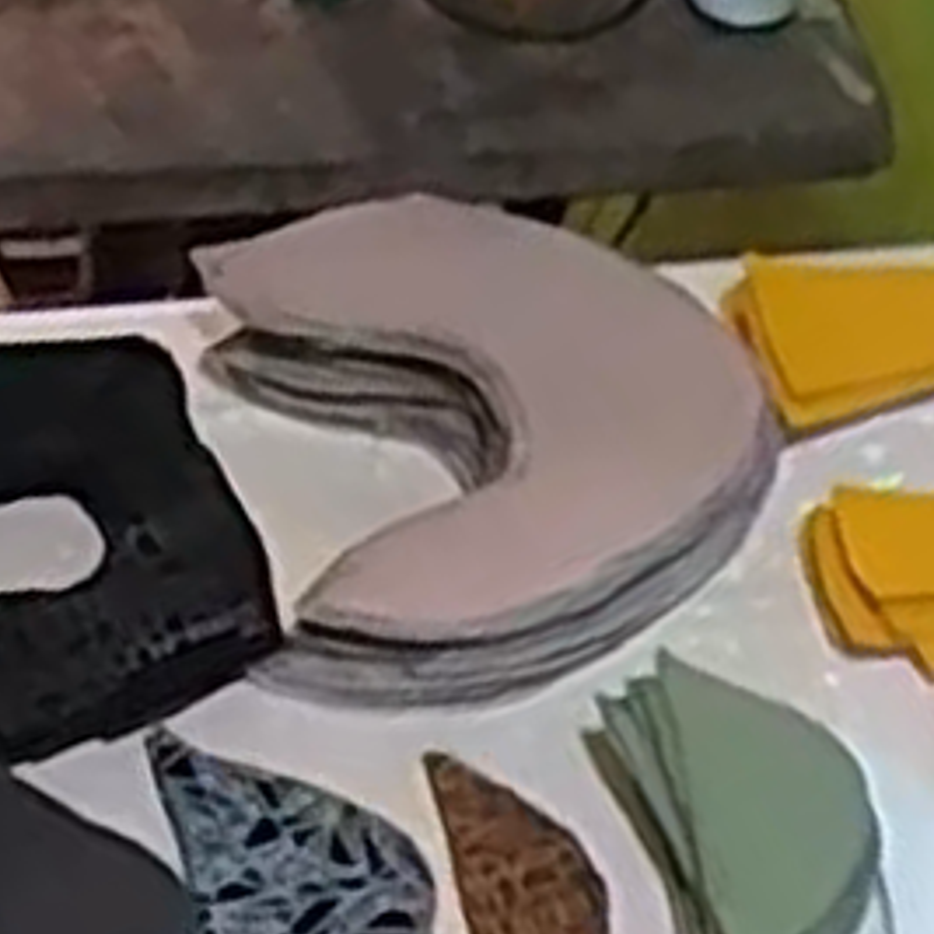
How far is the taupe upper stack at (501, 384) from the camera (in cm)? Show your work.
Edge pixels: (209, 370), (760, 373)
True span ≈ 18.6 cm
Span in the image = √((760 - 209)² + (373 - 370)²) = 551 px
Focal length ≈ 2390 px
Distance from the camera = focal length × true span / span in the image = 2390 × 18.6 / 551 = 80.7 cm
